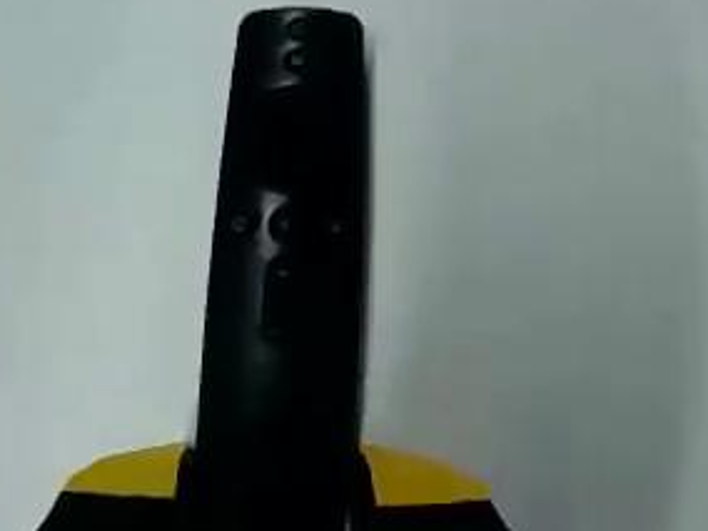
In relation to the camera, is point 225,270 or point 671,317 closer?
point 225,270

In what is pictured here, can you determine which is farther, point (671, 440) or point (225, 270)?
point (671, 440)

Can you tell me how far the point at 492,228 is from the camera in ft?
0.499

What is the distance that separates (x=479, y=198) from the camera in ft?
0.502

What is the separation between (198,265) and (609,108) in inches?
5.76

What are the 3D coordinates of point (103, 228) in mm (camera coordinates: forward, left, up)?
(141, 73, 9)

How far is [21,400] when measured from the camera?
0.129 m

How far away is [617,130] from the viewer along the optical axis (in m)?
0.163

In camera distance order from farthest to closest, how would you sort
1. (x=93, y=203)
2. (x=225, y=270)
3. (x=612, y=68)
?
(x=612, y=68) > (x=93, y=203) > (x=225, y=270)

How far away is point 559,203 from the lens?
15.6cm

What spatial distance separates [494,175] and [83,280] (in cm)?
12.6

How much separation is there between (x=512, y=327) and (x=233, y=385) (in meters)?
0.081

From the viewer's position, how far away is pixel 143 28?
0.500 ft

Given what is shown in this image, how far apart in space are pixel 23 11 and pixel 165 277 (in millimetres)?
118

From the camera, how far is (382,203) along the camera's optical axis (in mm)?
150

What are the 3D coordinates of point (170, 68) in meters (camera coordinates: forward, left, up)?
(0.151, 0.058, 0.062)

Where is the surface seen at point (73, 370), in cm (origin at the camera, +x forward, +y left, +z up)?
(13.3, 7.8, -3.3)

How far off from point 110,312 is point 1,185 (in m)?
0.057

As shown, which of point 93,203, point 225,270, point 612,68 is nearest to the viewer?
point 225,270

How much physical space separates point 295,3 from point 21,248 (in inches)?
4.72

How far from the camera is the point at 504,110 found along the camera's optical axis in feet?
0.523

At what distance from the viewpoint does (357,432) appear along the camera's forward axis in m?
0.115

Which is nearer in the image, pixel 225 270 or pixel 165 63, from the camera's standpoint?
pixel 225 270
